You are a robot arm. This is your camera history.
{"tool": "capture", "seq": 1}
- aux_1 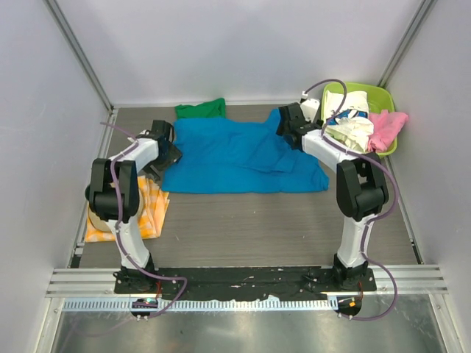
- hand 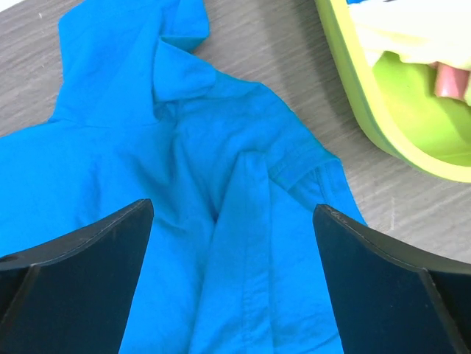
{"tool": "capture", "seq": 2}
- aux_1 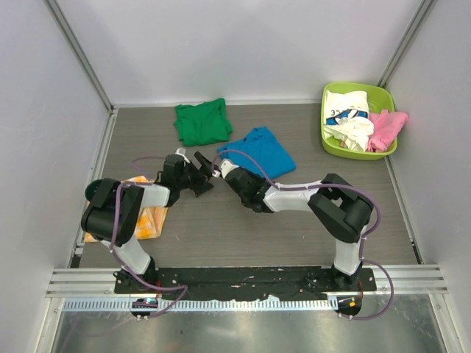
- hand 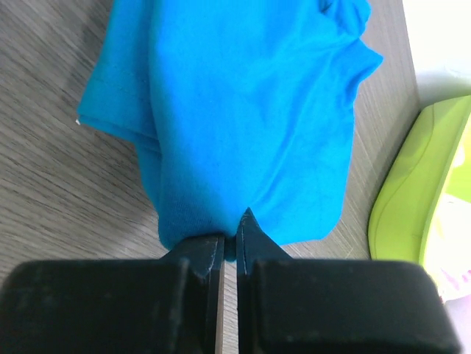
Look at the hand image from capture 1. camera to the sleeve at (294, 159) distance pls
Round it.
23 centimeters or so.
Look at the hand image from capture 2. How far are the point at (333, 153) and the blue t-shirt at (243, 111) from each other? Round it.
11 centimeters
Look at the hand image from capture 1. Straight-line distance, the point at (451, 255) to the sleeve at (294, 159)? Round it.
Straight line: 15 centimeters.
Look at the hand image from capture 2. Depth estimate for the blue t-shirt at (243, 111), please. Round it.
Approximately 17 centimeters.
